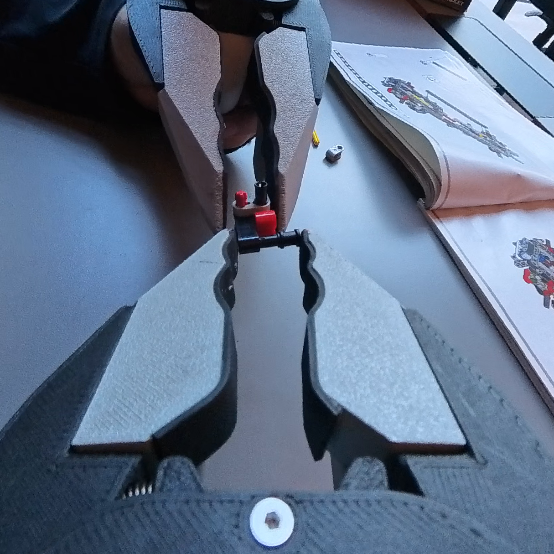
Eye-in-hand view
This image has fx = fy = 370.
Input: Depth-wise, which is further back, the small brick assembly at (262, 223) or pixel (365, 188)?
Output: Pixel (365, 188), I'd say.
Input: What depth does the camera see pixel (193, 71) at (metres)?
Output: Close to 0.153 metres.
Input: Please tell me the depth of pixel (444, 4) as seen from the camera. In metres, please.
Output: Close to 0.578 metres.
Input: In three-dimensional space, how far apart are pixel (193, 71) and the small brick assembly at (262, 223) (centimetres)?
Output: Roughly 7.4 centimetres in a straight line.
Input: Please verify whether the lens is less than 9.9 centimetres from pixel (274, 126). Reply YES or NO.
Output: NO
